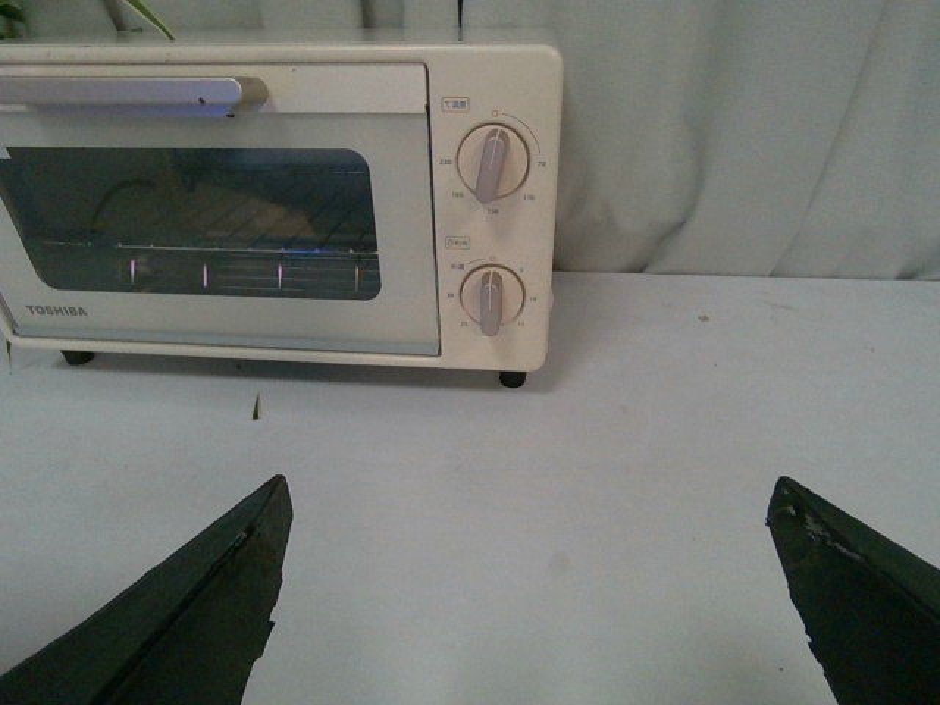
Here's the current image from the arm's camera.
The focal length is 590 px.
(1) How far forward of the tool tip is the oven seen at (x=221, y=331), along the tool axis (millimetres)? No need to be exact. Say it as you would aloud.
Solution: Two hundred fifty-four millimetres
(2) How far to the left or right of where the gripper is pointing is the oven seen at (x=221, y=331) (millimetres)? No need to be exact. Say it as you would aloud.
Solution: Left: one hundred sixty-eight millimetres
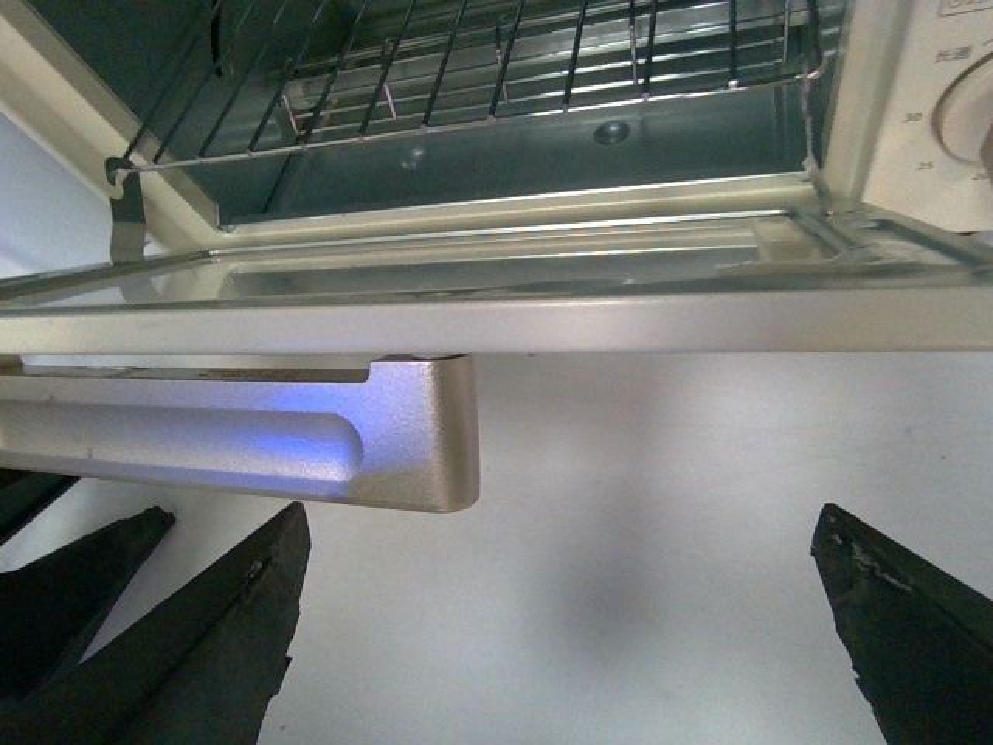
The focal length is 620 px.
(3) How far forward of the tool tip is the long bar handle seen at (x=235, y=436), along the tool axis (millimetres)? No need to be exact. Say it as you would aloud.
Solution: Thirty-one millimetres
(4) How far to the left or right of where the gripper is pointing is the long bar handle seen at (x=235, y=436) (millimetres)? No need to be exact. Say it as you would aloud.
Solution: Left: sixty-three millimetres
